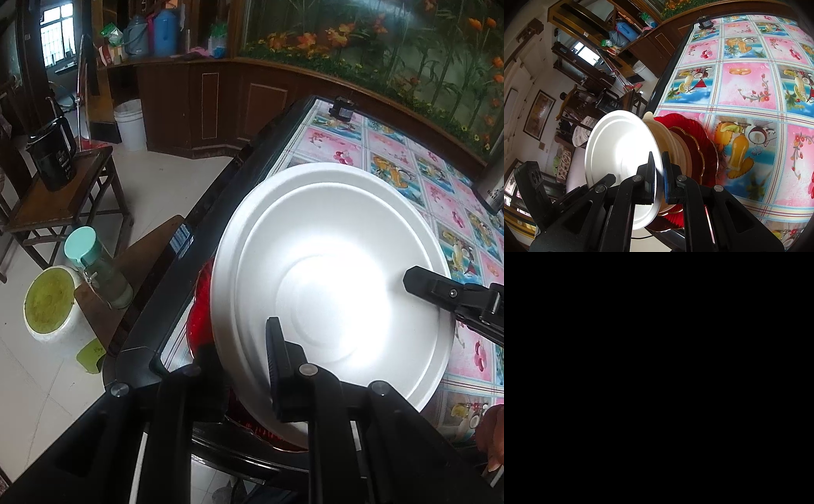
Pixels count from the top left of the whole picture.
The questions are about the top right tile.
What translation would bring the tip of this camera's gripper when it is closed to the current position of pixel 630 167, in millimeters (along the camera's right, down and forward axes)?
(-44, 29, 49)

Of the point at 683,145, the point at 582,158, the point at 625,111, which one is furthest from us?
the point at 582,158

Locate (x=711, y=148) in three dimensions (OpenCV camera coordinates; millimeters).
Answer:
(72, 29, 146)

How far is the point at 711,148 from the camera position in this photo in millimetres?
146

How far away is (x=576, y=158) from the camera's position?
10.060 ft

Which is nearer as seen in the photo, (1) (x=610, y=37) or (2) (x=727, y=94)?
(2) (x=727, y=94)

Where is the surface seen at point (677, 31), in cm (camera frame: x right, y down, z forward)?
(23.4, -109.0, 102.7)

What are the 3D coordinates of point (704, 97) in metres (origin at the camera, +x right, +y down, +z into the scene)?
(0.102, -0.062, 0.236)

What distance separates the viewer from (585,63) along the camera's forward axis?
2.747m

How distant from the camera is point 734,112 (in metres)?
0.181

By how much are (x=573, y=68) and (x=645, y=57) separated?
11.409 ft

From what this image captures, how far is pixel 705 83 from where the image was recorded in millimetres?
249

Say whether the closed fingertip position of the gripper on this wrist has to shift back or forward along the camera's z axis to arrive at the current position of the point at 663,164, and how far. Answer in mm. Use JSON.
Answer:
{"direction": "back", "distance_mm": 32}

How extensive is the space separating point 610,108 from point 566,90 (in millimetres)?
4266

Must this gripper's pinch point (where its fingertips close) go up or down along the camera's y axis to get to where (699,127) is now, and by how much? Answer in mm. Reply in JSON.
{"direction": "up", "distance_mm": 36}

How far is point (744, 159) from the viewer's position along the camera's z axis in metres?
0.140

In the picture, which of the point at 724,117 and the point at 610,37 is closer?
the point at 724,117

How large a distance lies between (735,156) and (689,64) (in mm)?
285

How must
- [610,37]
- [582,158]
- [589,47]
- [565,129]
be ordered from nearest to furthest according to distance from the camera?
[610,37] → [589,47] → [582,158] → [565,129]

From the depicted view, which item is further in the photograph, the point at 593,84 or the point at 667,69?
the point at 593,84

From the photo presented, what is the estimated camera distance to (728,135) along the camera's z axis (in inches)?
6.82

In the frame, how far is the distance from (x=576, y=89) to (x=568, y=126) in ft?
10.684

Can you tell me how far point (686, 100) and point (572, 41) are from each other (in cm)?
546.0

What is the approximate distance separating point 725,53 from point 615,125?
1.077 feet

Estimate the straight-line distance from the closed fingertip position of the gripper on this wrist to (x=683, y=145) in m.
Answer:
0.052

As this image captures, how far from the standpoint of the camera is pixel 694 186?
69 millimetres

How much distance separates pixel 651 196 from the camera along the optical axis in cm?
6.8
